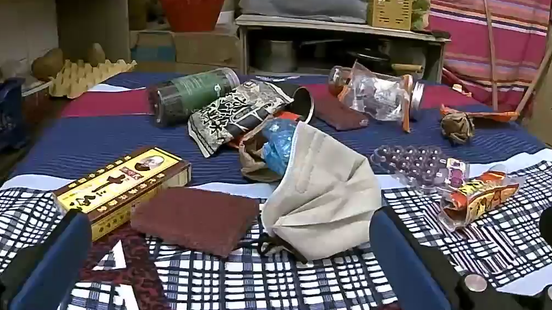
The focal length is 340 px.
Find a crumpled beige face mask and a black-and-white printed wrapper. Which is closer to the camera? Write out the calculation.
Crumpled beige face mask: pixel (325, 201), depth ~ 21.7 cm
Black-and-white printed wrapper: pixel (234, 114), depth ~ 37.9 cm
Comparison: 21.7 < 37.9
Closer: crumpled beige face mask
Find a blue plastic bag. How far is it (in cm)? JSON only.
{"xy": [281, 141], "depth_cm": 28.4}
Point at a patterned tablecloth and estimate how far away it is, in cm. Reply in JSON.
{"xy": [207, 295], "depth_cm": 19.6}
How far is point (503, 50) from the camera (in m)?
1.328
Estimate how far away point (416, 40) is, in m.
1.079
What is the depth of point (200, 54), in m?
1.016
